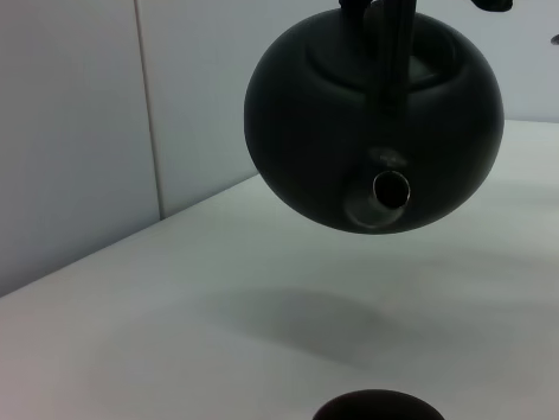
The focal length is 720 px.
In camera coordinates, the surface at <44, 70> has a depth of 47.5cm.
The range offset of the surface at <83, 97> beyond the surface at <411, 120> is 22.3cm.
As far as I can tell, the surface at <211, 88> is 61.1cm from the camera.
